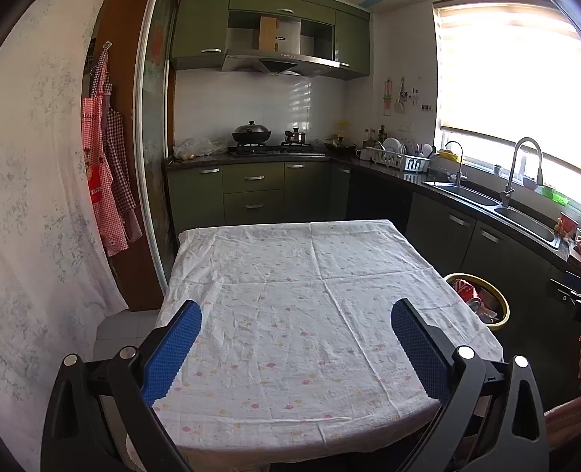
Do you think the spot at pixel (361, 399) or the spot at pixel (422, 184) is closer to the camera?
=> spot at pixel (361, 399)
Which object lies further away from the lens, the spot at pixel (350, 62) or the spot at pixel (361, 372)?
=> spot at pixel (350, 62)
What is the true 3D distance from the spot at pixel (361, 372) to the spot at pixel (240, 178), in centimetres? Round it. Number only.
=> 156
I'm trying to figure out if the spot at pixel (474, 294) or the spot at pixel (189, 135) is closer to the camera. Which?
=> spot at pixel (474, 294)
